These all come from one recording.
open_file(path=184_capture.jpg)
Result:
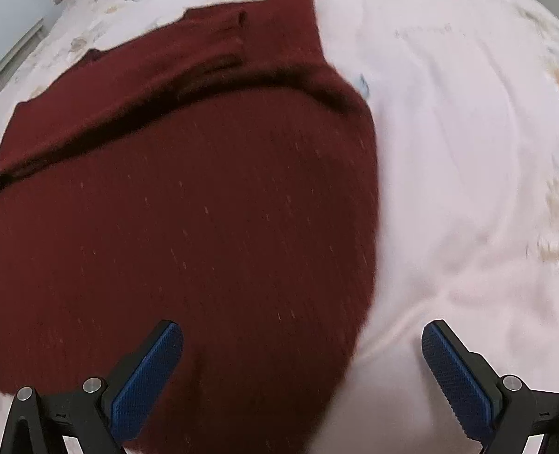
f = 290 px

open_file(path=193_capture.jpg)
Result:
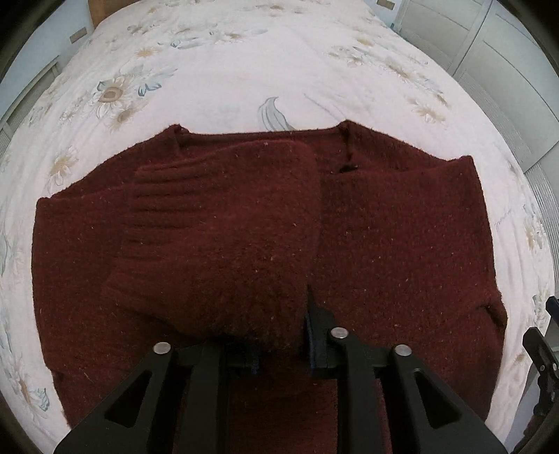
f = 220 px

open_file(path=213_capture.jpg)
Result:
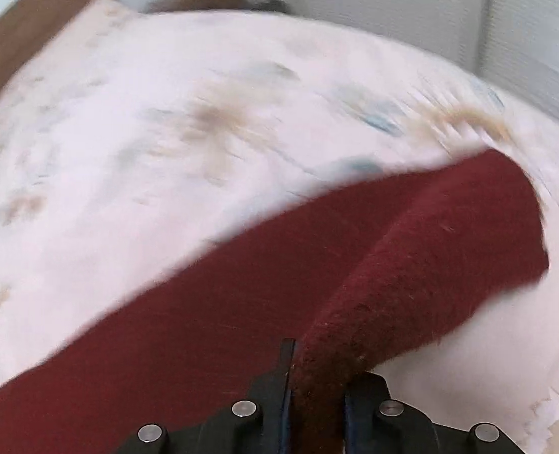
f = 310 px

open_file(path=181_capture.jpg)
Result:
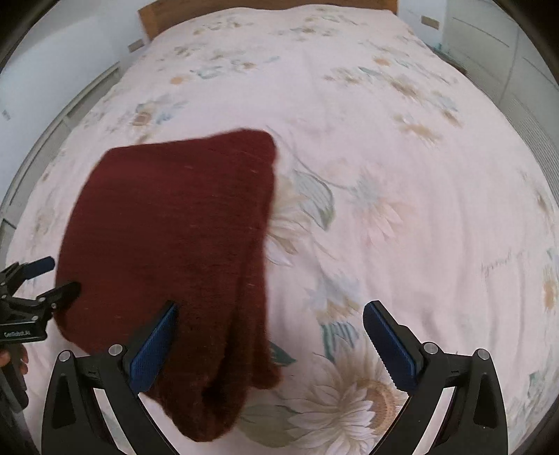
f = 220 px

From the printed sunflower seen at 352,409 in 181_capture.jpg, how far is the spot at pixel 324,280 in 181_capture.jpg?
~0.119 m.
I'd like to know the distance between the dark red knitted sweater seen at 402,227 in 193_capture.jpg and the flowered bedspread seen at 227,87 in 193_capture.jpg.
~0.232 m.
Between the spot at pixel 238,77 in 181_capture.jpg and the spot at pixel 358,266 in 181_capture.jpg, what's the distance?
~0.451 m.
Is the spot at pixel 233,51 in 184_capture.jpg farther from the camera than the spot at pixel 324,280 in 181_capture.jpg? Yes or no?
Yes.
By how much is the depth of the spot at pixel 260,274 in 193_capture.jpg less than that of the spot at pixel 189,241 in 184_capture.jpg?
0.076 m.
